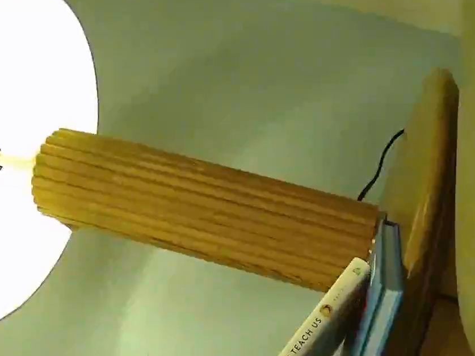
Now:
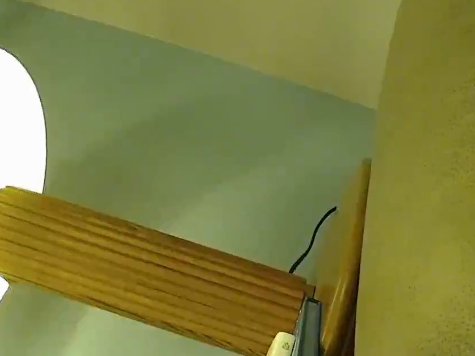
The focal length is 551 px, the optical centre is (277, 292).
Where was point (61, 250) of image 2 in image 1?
[120, 188]
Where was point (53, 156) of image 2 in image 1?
[105, 98]
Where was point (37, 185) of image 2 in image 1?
[90, 126]
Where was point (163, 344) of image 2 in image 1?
[229, 285]
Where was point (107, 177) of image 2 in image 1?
[161, 118]
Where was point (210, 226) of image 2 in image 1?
[270, 162]
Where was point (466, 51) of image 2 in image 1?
out of view
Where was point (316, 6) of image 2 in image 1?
out of view
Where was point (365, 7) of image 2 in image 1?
out of view
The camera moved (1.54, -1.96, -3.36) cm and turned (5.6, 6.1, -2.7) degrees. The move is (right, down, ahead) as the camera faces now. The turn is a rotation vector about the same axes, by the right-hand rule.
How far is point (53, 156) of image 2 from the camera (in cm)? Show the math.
Match in image 1: (105, 98)
Lens distortion: too large to triangulate
Depth by eye ~ 120.3 cm
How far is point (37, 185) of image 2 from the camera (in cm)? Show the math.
Match in image 1: (90, 126)
Lens distortion: too large to triangulate
Depth by eye ~ 89.7 cm
